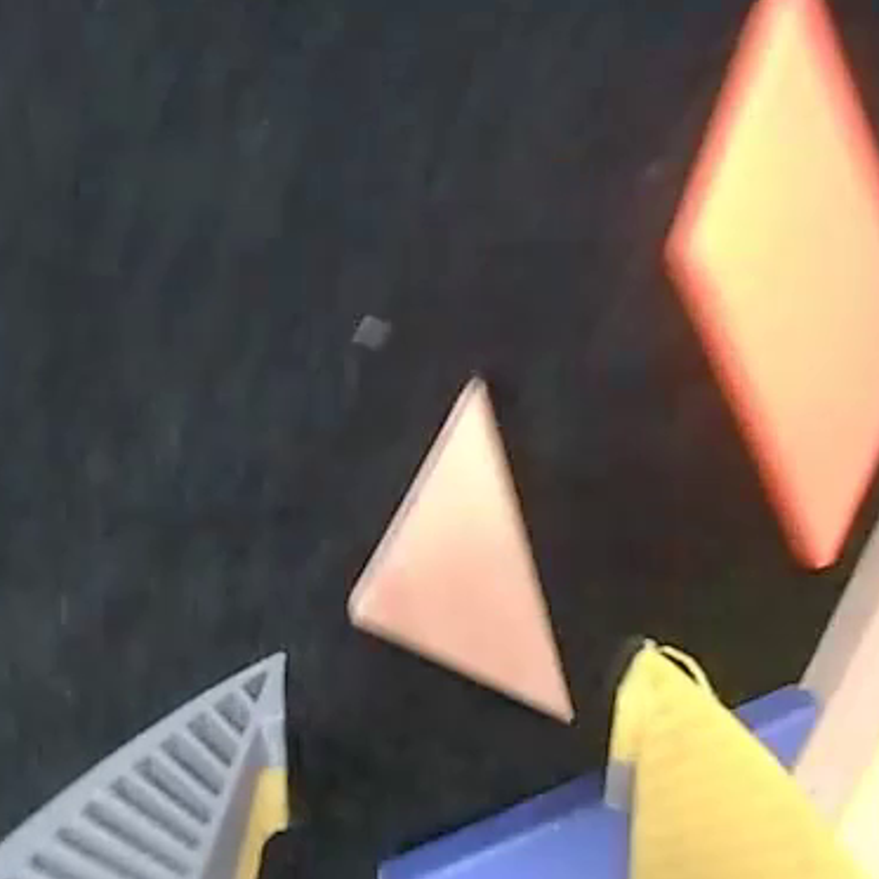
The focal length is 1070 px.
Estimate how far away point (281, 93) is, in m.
0.136
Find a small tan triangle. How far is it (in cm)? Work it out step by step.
Position in the image: (458, 566)
Opposite edges: (353, 595), (528, 548)
Size in the image = √((528 − 353)² + (595 − 548)²) = 181 px
Physical size ≈ 2.5 cm
Depth = focal length × physical size / size in the image = 1070 × 2.5 / 181 = 14.8 cm
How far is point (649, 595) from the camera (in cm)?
15.1
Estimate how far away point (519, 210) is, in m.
0.141
